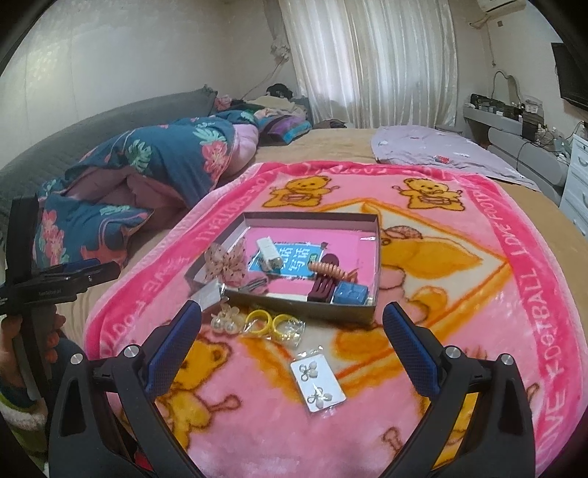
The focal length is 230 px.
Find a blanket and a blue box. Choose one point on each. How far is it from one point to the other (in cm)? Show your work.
Blanket: at (470, 269), depth ≈ 29.6 cm
Blue box: at (348, 294), depth ≈ 28.5 cm
Gap across the image ≈ 23.5 cm
Depth gap = 29.6 - 28.5 = 1.1 cm
Distance = sqrt(gap across the image^2 + depth gap^2) = sqrt(23.5^2 + 1.1^2) = 23.5 cm
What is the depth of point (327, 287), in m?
0.322
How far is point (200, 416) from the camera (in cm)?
18.6
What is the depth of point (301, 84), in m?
2.297
